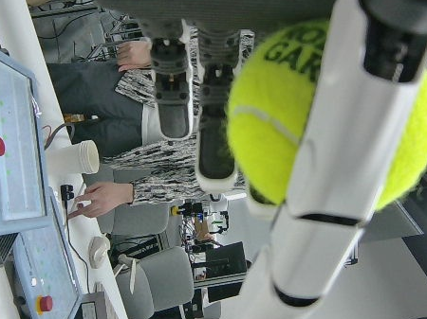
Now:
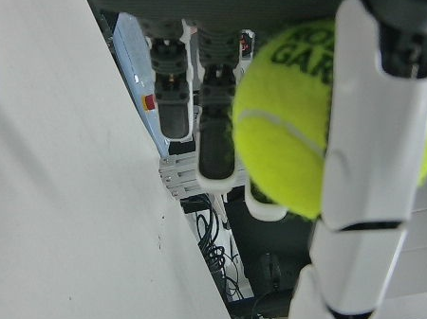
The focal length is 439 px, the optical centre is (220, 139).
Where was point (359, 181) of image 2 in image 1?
moved
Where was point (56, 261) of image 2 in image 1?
out of view
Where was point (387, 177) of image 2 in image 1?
moved
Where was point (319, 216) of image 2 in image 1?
on the gripper
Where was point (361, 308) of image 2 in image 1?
on the gripper
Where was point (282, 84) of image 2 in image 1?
moved
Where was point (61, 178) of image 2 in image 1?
out of view
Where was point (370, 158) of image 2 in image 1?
moved
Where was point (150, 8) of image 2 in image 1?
on the gripper
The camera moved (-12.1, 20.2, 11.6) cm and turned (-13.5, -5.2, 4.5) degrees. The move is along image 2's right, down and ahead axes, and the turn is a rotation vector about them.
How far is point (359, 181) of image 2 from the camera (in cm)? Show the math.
In image 1: it moved, so can't triangulate
Depth ≈ 7.8 cm
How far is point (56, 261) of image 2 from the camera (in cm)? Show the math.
In image 1: out of view, so can't triangulate
Depth ≈ 32.5 cm
